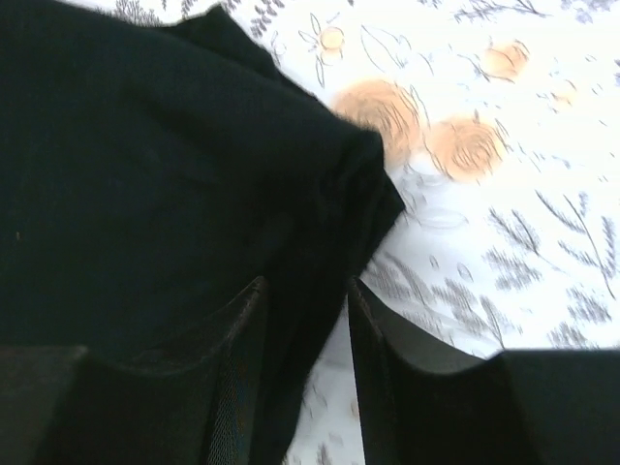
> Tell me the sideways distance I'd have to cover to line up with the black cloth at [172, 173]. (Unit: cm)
left by 5.8cm
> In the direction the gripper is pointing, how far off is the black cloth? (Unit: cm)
4.5cm
